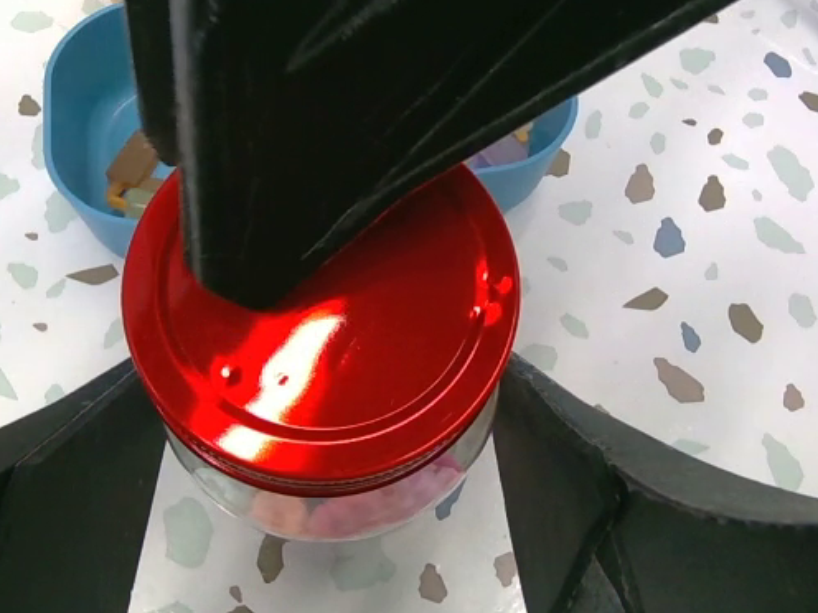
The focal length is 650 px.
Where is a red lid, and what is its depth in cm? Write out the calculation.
Location: (330, 393)
Edges: (128, 340), (516, 324)
Size in the image = sqrt((516 - 128)^2 + (340 - 324)^2) = 388 px
True size: about 5.8 cm
Distance = focal length * true size / size in the image = 650 * 5.8 / 388 = 9.7 cm
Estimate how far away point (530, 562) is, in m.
0.113
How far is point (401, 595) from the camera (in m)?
0.198
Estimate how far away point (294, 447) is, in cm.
8.9
